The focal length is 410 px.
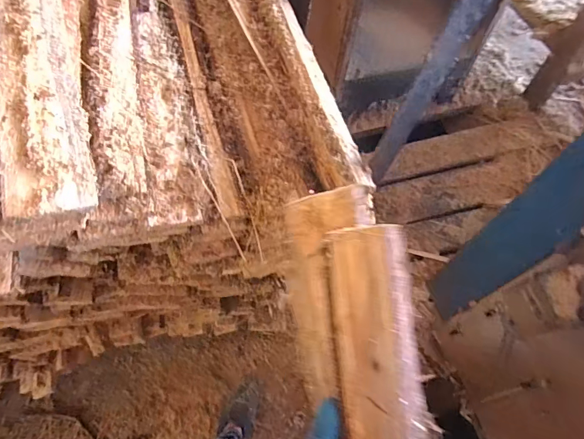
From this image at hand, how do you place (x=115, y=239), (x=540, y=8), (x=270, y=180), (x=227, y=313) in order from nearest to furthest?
(x=115, y=239) → (x=270, y=180) → (x=227, y=313) → (x=540, y=8)

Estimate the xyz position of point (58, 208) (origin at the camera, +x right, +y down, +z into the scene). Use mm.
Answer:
(-252, -12, 424)

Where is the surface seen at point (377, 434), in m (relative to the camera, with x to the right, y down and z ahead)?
(0.067, 0.174, 0.348)

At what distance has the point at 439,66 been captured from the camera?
43.6cm

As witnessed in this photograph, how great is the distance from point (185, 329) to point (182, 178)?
1.947 ft

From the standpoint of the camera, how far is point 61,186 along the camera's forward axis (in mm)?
435

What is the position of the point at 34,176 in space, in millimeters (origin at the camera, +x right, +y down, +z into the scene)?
(-283, -48, 428)

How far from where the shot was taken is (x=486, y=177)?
5.009 ft

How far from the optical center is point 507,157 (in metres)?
1.548

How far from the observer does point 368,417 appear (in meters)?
0.353

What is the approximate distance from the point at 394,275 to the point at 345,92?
3.694 feet

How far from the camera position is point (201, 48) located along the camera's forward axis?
2.248 ft

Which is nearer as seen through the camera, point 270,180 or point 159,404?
point 270,180

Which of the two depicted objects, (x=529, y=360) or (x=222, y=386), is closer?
(x=529, y=360)

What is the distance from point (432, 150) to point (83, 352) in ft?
4.343

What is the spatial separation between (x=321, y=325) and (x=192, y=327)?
73.2 centimetres

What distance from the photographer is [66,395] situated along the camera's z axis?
120.3 cm

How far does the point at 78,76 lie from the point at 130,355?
984 mm

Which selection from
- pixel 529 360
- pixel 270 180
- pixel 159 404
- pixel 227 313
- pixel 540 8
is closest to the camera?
pixel 270 180

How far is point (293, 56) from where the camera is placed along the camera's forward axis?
0.654m

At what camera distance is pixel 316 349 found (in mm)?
400

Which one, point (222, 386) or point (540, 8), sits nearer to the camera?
point (222, 386)

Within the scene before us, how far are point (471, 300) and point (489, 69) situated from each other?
3.920ft
